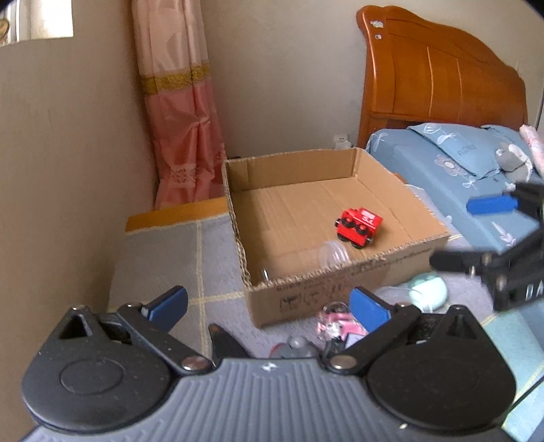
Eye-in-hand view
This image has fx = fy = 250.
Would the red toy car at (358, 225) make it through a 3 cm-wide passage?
nope
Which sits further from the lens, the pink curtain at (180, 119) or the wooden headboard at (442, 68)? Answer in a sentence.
Checking the wooden headboard at (442, 68) against the pink curtain at (180, 119), the farther from the camera turns out to be the wooden headboard.
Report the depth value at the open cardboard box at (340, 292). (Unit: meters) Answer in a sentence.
The distance from the camera to the open cardboard box at (340, 292) is 0.252 m.
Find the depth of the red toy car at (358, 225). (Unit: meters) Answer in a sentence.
The red toy car at (358, 225) has a depth from the camera of 0.315 m.
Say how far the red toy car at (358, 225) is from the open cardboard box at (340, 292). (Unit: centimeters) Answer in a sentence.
The straight-line distance between the red toy car at (358, 225) and the open cardboard box at (340, 292) is 10.3 cm.
